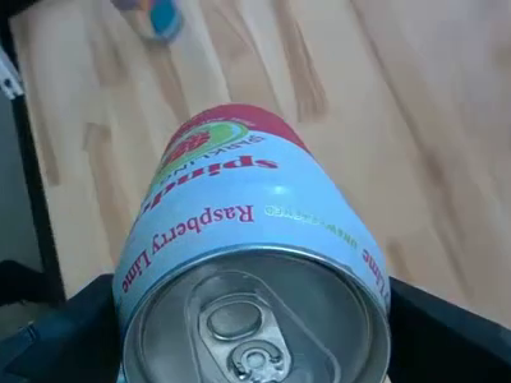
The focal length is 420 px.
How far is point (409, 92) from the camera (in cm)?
37.2
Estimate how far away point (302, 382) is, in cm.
9.8
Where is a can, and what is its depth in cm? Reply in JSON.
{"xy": [252, 281], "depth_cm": 9.0}
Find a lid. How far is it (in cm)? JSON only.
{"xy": [257, 350], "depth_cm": 9.6}
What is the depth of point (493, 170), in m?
0.343
